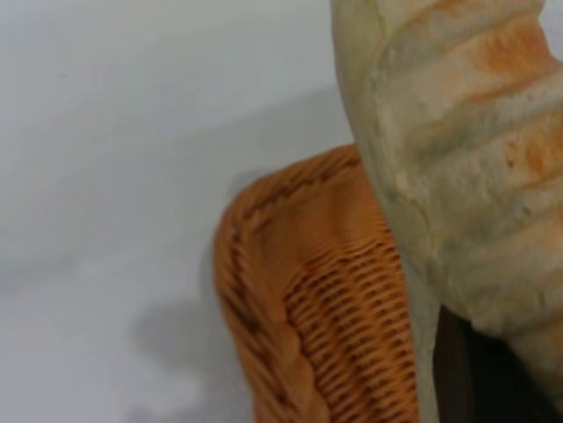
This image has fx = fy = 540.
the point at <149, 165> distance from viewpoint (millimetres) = 306
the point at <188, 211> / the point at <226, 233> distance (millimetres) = 110
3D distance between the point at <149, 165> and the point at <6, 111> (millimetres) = 83
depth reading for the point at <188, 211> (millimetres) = 302
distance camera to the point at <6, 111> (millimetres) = 302
